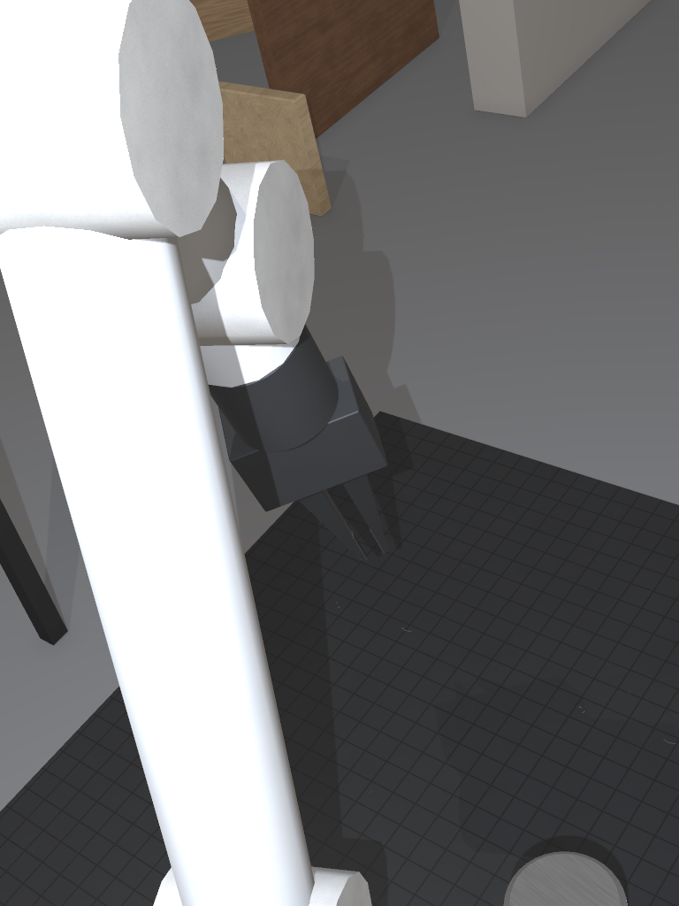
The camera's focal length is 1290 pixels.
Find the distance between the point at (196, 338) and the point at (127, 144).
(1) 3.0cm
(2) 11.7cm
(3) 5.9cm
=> 2
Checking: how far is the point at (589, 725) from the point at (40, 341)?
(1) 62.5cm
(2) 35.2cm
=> 1
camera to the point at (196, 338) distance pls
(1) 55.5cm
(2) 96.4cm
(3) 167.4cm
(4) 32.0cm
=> 1
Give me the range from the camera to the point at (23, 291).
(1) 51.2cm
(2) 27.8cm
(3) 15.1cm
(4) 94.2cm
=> 1
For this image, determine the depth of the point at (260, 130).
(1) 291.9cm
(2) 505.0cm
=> 1
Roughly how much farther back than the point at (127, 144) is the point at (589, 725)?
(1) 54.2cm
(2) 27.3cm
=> 1
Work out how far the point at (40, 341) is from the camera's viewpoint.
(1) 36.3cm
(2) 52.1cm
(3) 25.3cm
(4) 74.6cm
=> 2
